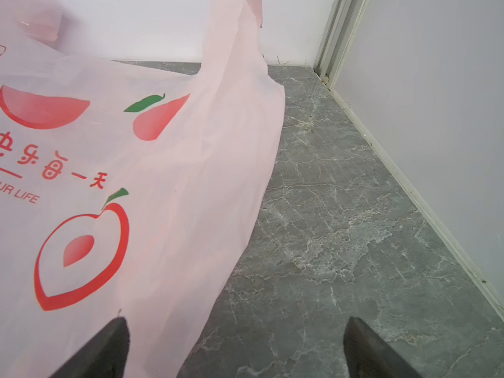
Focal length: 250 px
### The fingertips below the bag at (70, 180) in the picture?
yes

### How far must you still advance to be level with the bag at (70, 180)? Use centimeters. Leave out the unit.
11.6

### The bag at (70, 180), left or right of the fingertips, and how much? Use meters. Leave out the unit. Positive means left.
0.125

